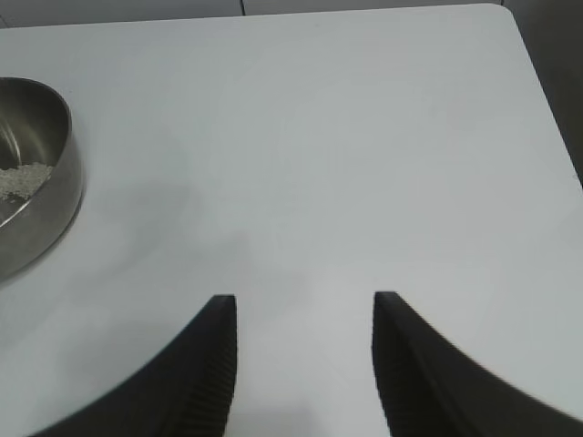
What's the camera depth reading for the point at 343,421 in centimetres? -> 28.2
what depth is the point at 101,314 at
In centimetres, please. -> 33.3
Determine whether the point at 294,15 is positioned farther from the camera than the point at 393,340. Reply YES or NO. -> YES
